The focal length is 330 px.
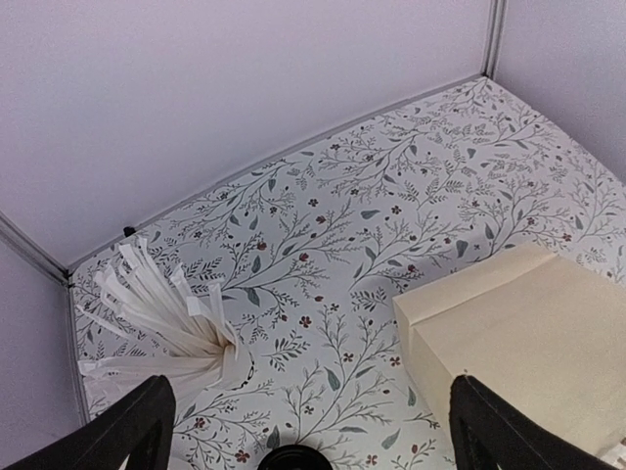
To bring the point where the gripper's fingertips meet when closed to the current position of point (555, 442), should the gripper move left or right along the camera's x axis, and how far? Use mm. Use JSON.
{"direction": "right", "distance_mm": 54}

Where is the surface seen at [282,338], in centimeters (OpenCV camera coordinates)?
(-3.9, 15.0, 44.7)

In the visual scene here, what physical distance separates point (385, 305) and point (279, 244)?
0.645 ft

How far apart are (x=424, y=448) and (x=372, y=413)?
0.083 meters

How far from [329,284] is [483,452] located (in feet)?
1.349

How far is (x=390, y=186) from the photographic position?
57.1cm

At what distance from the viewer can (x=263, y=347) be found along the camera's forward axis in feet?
1.451

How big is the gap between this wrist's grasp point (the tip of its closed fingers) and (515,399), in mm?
189

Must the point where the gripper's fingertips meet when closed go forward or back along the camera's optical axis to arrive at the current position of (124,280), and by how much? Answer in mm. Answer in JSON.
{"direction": "forward", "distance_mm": 195}

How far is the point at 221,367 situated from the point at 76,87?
45.2 cm

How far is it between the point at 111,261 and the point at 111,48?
15.37 inches

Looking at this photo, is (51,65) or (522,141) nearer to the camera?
(51,65)

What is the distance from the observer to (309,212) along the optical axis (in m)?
0.564

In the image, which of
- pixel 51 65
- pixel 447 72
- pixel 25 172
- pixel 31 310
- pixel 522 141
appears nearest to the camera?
pixel 51 65

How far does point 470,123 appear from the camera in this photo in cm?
64.2

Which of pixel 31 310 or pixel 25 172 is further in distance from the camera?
pixel 31 310

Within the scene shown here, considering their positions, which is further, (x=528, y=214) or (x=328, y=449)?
(x=528, y=214)

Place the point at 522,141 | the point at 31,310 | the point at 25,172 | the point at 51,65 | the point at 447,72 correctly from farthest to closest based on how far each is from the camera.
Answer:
1. the point at 447,72
2. the point at 522,141
3. the point at 31,310
4. the point at 25,172
5. the point at 51,65

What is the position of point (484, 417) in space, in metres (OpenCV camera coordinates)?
(0.046, 0.049, 0.070)

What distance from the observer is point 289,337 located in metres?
0.446

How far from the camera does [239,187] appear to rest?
0.623 metres

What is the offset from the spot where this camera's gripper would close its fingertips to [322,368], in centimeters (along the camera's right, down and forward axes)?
(1.6, 13.0, 32.0)

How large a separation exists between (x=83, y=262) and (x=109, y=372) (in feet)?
1.484

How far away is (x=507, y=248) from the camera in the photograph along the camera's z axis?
1.535 feet

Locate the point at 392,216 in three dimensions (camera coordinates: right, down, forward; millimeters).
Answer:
(135, -22, 534)

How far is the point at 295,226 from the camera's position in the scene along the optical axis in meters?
0.552

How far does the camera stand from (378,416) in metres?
0.367
